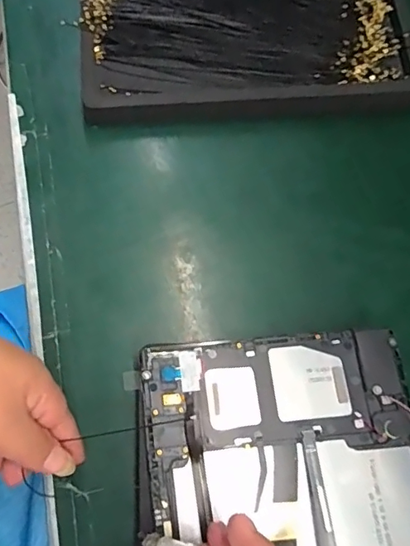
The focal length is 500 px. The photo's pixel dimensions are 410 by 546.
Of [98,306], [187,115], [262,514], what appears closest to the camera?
[262,514]

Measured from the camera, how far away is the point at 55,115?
35.9 centimetres

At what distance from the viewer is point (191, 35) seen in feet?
1.23

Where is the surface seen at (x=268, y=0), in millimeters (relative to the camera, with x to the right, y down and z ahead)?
(47, -209, 389)

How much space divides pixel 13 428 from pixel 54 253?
0.427 ft

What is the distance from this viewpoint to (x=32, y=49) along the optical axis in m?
0.37

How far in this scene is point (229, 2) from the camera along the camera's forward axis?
15.13 inches

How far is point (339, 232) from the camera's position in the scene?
35.8 cm

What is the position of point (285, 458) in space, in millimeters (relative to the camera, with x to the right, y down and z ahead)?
(43, 103, 285)

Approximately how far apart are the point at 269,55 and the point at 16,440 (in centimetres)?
31.3

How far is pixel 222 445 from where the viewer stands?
0.28 meters

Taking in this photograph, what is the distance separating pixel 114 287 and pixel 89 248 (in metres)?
0.03

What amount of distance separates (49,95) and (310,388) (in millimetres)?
274

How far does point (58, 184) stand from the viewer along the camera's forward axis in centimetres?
34.9

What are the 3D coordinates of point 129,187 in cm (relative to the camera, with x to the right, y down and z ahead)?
(-5.6, -6.2, 35.8)

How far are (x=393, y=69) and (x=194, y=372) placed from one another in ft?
0.87

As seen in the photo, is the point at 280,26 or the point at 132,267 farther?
the point at 280,26

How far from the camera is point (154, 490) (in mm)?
270

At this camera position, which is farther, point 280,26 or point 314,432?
point 280,26

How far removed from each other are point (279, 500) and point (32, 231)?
22.8 cm

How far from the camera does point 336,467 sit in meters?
0.28

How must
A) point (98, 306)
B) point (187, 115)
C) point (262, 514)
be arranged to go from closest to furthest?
point (262, 514), point (98, 306), point (187, 115)

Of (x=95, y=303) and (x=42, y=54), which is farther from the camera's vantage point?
(x=42, y=54)
